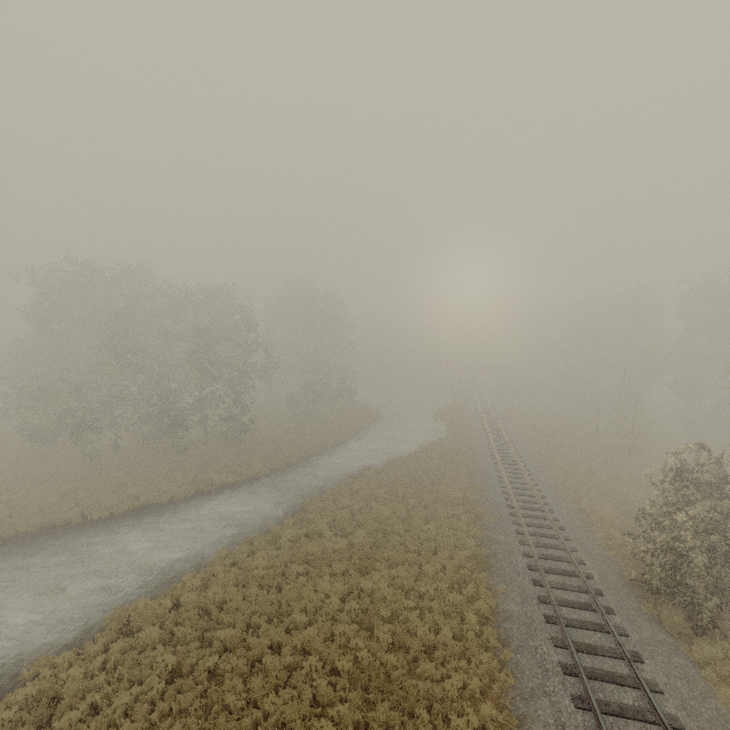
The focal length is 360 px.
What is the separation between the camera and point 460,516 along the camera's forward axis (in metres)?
20.5

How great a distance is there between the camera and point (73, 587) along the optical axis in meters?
15.3

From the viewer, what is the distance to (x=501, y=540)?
59.0ft

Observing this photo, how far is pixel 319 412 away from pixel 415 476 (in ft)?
81.2

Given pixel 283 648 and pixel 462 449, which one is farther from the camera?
pixel 462 449

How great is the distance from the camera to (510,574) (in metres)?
15.3

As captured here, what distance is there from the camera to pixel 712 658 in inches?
448

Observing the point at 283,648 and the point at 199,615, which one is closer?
the point at 283,648

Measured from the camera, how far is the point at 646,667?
10.8 m

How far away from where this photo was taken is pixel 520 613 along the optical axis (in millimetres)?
13148

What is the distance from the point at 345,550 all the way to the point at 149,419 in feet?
77.1

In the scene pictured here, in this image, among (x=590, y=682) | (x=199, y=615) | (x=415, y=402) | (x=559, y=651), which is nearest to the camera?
(x=590, y=682)

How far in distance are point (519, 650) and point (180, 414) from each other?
2730 cm

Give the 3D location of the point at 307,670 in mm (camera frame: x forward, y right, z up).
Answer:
(10945, -1727, -9150)

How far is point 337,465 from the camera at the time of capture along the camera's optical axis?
30.2m

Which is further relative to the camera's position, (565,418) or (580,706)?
(565,418)

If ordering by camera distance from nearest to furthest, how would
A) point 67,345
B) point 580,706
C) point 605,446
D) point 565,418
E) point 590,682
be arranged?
point 580,706 < point 590,682 < point 67,345 < point 605,446 < point 565,418

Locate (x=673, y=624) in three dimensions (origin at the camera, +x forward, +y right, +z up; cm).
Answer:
(1252, 1059, -890)

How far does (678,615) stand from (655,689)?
13.3 ft
